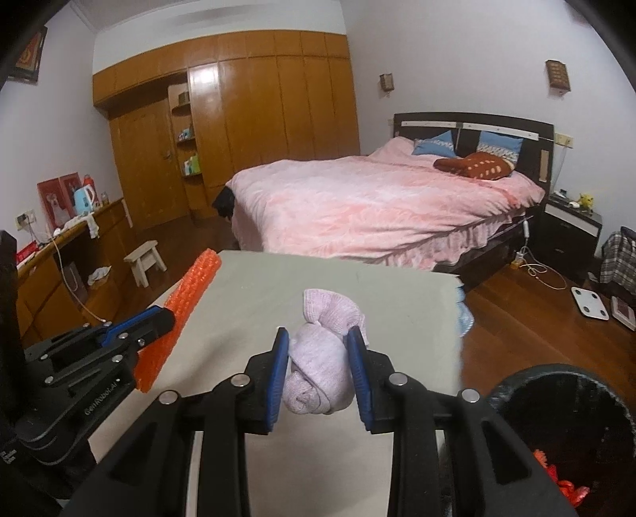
Operator: How far would I have to move to get from the pink cover @ (x=378, y=203) to the table @ (x=398, y=302) in a straight line?
Robot: 518 millimeters
Operator: How far would I have to move to get from the small stool @ (x=145, y=263) to the wooden wardrobe @ (x=258, y=119) in a straight line?
Robot: 2262 millimeters
Operator: How far would I have to move to get from the point at (x=412, y=81) to the rolled pale pink cloth @ (x=322, y=358) in a straight line?
Robot: 3148 millimeters
Operator: How far would I have to move to get from the point at (x=396, y=331) to the point at (x=383, y=437) in a straight line?
Robot: 159 millimeters
Operator: How far would I have to move to get from the point at (x=367, y=148) to the point at (x=462, y=297) in a straight line?
Robot: 3517 millimeters
